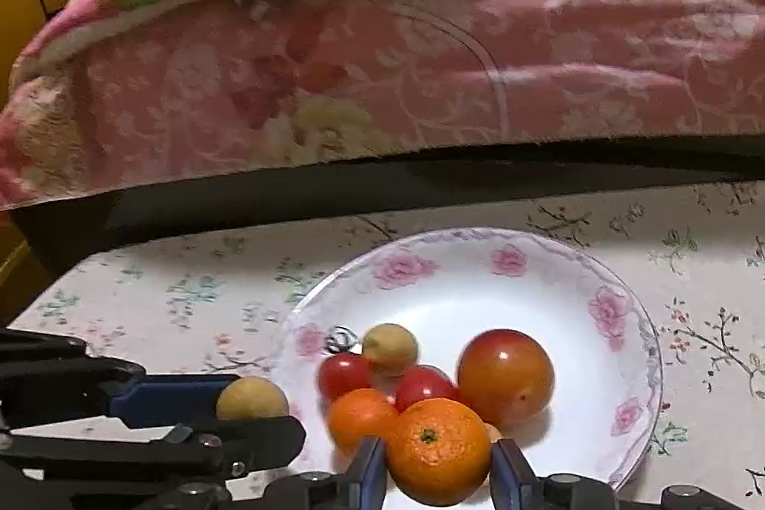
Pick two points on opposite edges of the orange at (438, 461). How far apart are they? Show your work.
Real span ≈ 2.8 cm
Edges: (438, 398), (438, 505)
Span in pixels = 505 - 398 = 107 px
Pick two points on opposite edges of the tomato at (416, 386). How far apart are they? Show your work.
Real span ≈ 2.4 cm
Edges: (394, 391), (449, 379)
Span in pixels = √((449 - 394)² + (391 - 379)²) = 56 px
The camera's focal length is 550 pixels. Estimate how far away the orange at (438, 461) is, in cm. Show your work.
Distance = focal length × real span / span in pixels = 550 × 2.8 / 107 = 14.4 cm
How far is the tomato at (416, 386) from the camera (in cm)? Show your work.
Distance = focal length × real span / span in pixels = 550 × 2.4 / 56 = 23.6 cm
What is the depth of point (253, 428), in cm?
16.4
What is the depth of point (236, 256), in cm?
37.1
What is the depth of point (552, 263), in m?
0.282
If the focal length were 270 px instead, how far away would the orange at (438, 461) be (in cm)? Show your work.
Distance = focal length × real span / span in pixels = 270 × 2.8 / 107 = 7.1 cm
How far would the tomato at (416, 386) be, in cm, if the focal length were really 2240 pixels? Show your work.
Distance = focal length × real span / span in pixels = 2240 × 2.4 / 56 = 96.0 cm
